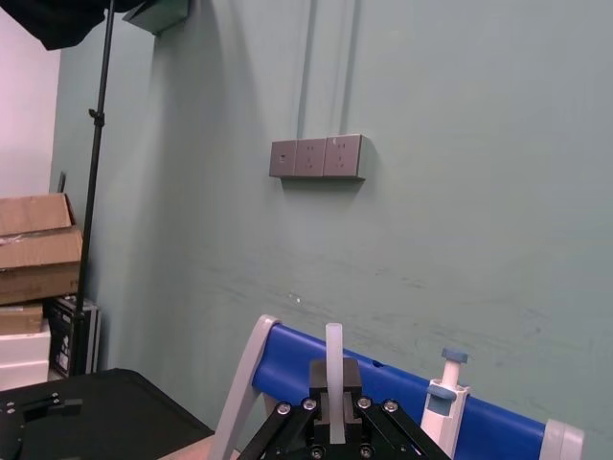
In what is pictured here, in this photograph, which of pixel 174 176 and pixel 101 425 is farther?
pixel 174 176

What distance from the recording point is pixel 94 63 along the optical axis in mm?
1923

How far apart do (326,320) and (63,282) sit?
1404 millimetres

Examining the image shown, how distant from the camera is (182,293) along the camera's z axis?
124.2 centimetres

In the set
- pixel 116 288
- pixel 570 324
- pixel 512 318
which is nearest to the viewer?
pixel 570 324

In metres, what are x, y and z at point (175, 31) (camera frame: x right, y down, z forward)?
(-0.487, -0.743, 1.356)

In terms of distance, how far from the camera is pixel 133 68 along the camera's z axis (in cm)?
157.5

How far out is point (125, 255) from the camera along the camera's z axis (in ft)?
5.044

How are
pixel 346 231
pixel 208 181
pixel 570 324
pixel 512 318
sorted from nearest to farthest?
pixel 570 324
pixel 512 318
pixel 346 231
pixel 208 181

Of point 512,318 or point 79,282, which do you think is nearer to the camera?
point 512,318

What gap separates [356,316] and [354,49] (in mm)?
581

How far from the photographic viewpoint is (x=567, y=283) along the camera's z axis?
55.5 centimetres

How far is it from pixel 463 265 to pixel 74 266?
5.504 feet

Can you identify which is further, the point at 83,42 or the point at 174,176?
the point at 83,42

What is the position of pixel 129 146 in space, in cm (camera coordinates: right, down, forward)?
(-75.2, -37.5, 156.2)

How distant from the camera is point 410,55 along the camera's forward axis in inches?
29.08

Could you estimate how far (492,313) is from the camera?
619 millimetres

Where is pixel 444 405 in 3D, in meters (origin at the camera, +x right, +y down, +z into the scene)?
(0.093, 0.118, 0.260)

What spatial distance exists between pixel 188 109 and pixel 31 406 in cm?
106.0

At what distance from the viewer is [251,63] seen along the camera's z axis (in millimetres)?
1060

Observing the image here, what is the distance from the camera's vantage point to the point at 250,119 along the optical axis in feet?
3.450

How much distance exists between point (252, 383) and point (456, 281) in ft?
1.382

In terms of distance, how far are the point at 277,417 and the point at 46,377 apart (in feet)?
5.913
